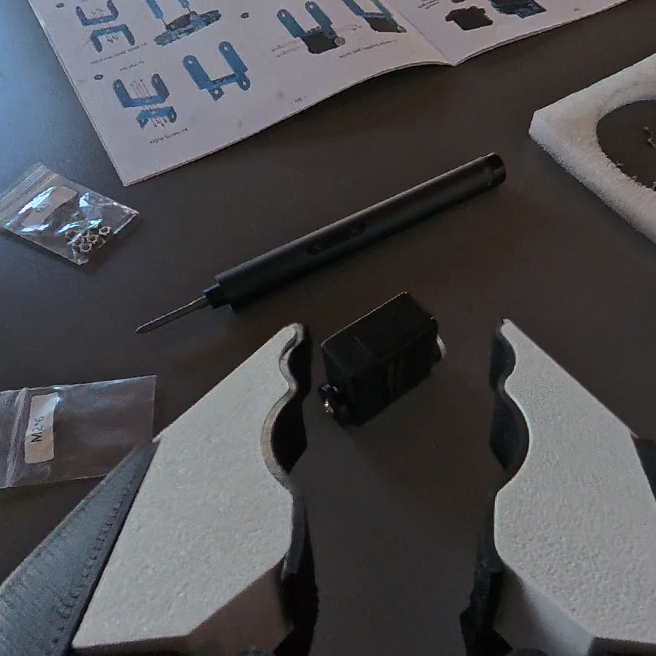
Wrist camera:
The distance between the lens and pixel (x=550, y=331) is 23 centimetres.
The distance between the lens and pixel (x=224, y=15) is 36 centimetres.
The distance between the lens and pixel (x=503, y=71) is 33 centimetres.
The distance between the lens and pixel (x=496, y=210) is 27 centimetres.
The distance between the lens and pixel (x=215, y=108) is 33 centimetres.
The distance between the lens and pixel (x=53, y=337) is 25 centimetres.
